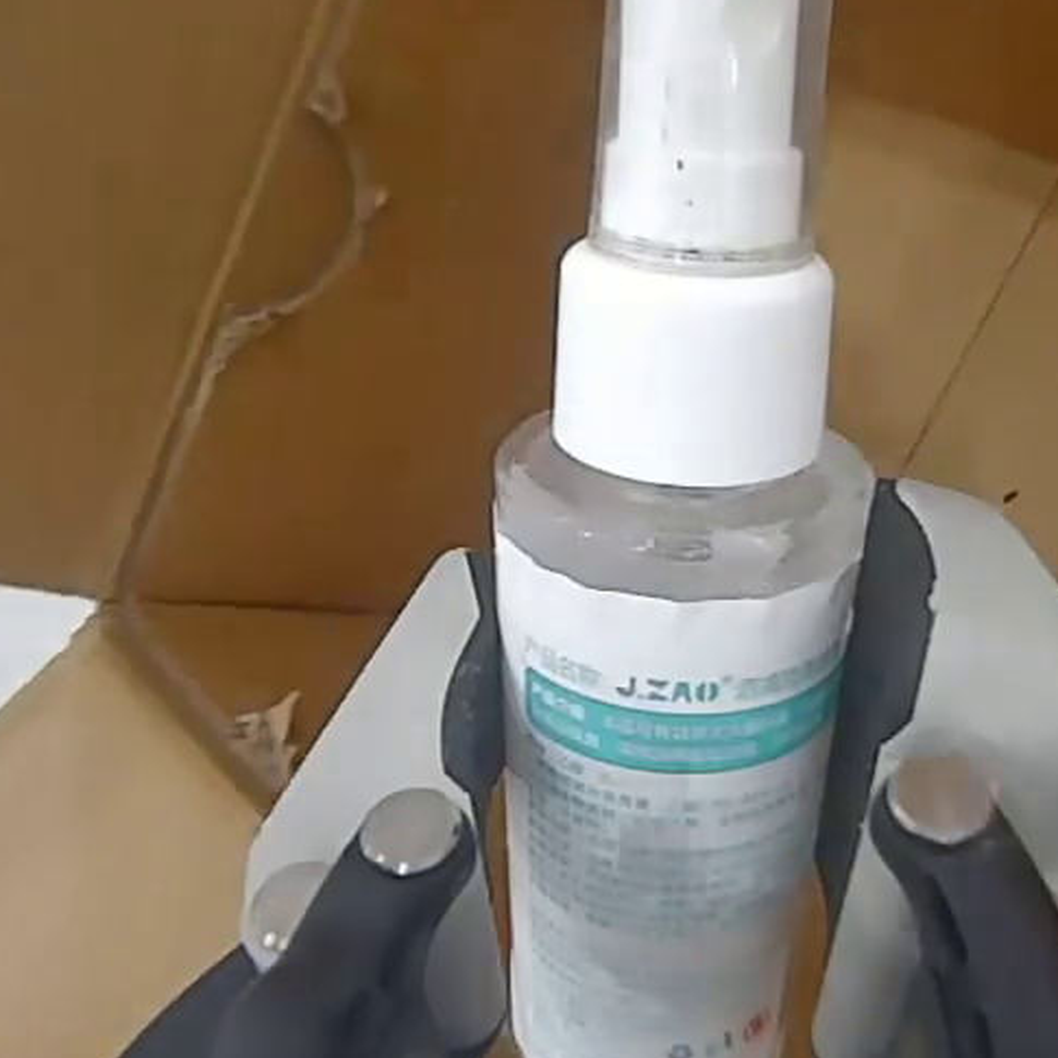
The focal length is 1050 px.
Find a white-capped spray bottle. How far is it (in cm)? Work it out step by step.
Position in the image: (681, 518)
Edge pixels: (496, 527), (864, 527)
Apparent size = 864 − 496 = 368 px
Actual size ≈ 3.5 cm
Distance = focal length × actual size ÷ apparent size = 1050 × 3.5 ÷ 368 = 10.0 cm
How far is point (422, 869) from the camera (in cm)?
8.3
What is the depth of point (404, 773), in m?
0.095
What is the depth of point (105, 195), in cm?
22.9
